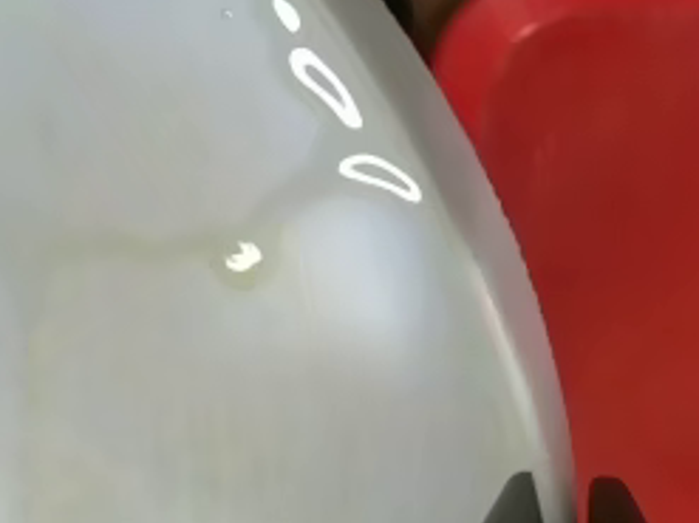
Camera-to-point at (208, 221) range?
Answer:
The camera is 0.134 m from the point at (208, 221).
Camera-to-point at (224, 261) range?
Answer:
The camera is 0.134 m from the point at (224, 261).
Camera-to-point at (100, 309) range?
Answer:
The camera is 0.147 m from the point at (100, 309).
Camera-to-point at (32, 521) range?
Answer:
The camera is 0.160 m from the point at (32, 521).
Camera-to-point at (573, 187) range?
Answer:
The camera is 0.267 m from the point at (573, 187).
